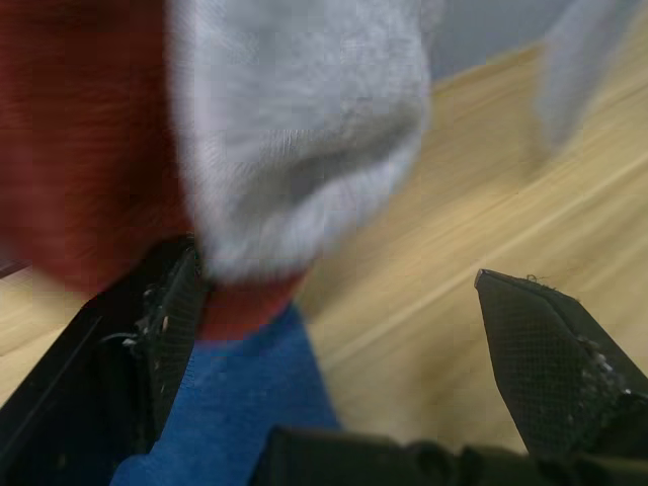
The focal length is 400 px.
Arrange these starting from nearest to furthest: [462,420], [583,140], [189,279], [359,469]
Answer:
[359,469] < [189,279] < [462,420] < [583,140]

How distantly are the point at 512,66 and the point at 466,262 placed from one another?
0.507 ft

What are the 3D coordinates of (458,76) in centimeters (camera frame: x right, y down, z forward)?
(9.2, -11.3, 26.6)

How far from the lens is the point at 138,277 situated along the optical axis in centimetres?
7.3

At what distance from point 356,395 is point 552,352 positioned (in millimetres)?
112

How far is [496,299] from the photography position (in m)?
0.097

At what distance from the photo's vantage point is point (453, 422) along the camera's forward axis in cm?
16.4

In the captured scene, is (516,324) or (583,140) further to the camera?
(583,140)

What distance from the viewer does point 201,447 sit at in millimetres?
157

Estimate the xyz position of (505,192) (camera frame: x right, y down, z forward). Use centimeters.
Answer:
(10.2, -2.8, 21.8)

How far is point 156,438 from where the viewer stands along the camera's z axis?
2.81 inches

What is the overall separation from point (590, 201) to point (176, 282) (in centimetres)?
22.1

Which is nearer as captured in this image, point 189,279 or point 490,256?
point 189,279

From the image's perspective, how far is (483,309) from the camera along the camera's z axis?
10.4 cm

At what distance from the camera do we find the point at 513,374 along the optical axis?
0.284 feet

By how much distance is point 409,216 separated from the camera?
218 millimetres

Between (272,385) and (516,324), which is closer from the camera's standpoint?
(516,324)

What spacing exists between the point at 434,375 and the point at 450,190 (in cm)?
10.3

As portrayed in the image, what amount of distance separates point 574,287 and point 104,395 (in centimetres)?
20.1

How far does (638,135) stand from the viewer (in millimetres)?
226

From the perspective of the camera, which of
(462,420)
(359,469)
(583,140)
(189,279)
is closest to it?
(359,469)

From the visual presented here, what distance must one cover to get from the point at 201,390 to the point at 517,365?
12.8cm

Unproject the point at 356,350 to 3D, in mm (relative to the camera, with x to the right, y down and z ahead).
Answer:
(16, 49, 181)
